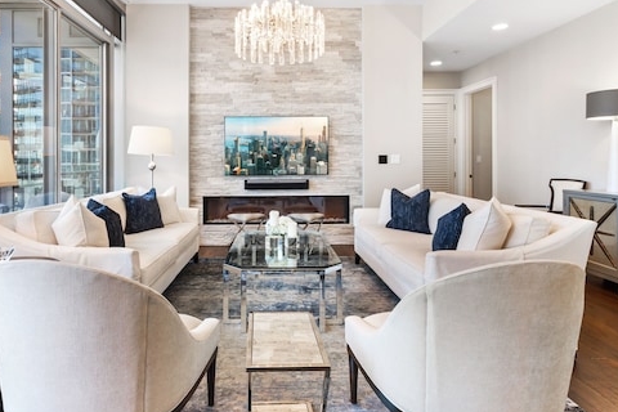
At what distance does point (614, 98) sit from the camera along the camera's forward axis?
145 inches

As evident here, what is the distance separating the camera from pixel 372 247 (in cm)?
368

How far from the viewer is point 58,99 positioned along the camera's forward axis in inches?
140

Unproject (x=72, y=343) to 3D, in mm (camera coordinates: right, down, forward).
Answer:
(-676, 390, 1113)

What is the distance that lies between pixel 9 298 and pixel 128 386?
426 millimetres

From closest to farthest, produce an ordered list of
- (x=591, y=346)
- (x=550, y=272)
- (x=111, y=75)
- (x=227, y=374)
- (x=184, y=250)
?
(x=550, y=272), (x=227, y=374), (x=591, y=346), (x=184, y=250), (x=111, y=75)

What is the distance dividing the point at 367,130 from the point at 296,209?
4.63 feet

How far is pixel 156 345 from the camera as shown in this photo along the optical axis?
3.98ft

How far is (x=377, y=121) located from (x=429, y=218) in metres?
1.91

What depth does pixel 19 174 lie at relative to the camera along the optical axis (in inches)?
119

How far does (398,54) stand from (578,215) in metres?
2.82

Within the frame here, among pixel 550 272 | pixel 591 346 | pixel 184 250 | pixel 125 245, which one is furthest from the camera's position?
pixel 184 250

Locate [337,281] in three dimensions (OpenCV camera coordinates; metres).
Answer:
(0.19, 0.52, 2.83)

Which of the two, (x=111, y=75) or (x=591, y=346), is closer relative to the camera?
(x=591, y=346)

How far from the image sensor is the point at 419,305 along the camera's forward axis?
1.22m

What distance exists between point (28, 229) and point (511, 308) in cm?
258

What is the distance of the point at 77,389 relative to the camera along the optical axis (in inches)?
45.2

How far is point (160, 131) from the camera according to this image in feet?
14.2

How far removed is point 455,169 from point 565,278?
20.2ft

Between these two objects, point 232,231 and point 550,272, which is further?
point 232,231

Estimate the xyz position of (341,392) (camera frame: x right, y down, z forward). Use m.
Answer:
(0.15, 0.90, 2.00)

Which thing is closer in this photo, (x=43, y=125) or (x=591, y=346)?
(x=591, y=346)

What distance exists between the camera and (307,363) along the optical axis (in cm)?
136
